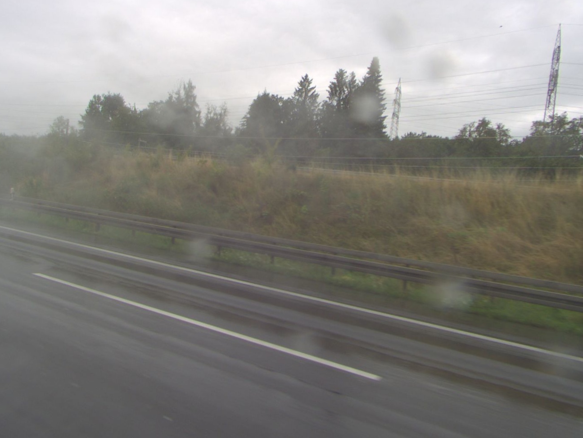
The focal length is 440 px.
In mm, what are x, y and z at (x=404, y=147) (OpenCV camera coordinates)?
(18929, -11685, 77031)

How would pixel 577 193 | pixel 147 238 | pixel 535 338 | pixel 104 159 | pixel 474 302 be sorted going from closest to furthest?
pixel 535 338, pixel 474 302, pixel 147 238, pixel 577 193, pixel 104 159

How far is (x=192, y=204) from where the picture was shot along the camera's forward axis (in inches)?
821

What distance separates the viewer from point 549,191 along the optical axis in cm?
1793

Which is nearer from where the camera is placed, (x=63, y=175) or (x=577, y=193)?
(x=577, y=193)

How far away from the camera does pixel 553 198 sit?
16.3 metres

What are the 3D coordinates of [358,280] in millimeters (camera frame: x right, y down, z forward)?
(1704, 1550, 11790)

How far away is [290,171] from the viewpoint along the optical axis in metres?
22.7

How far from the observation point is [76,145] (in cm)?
2871

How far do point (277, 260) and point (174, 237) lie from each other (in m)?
3.65

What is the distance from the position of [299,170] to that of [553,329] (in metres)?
14.3

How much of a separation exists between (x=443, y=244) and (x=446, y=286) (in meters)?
4.51

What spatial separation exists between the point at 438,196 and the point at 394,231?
3026mm

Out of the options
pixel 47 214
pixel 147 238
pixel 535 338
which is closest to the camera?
pixel 535 338

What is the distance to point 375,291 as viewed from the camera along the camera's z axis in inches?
452

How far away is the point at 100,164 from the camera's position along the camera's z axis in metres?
25.9

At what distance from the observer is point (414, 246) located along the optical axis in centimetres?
1563

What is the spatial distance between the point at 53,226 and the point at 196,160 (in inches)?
401

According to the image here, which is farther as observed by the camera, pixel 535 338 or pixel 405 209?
pixel 405 209

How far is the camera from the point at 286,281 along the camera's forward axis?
12563 millimetres

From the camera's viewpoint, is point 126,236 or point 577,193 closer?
point 126,236

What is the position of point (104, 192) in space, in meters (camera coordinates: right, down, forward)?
(-9.72, -1.31, 22.25)

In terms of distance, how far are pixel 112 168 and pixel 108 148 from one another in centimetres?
309
